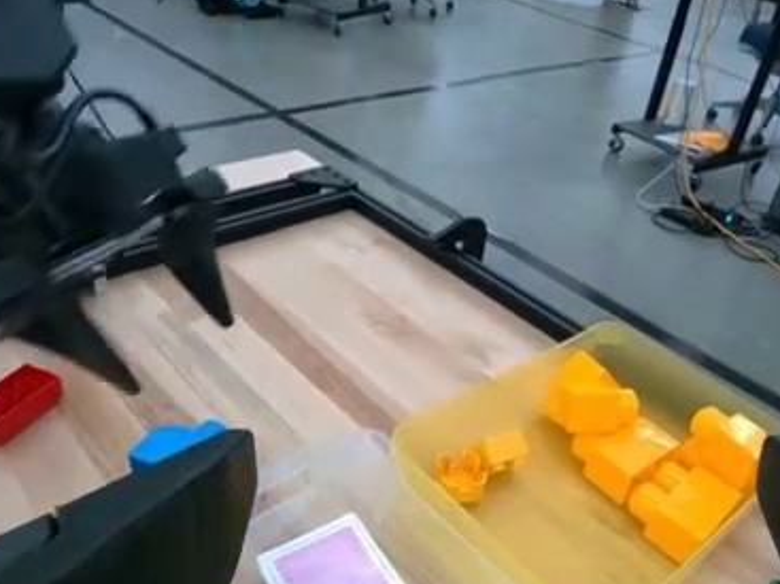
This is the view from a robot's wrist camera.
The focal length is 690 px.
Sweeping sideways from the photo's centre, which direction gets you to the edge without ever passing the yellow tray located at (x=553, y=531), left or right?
left
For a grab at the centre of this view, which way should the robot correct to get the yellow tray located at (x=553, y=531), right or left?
right
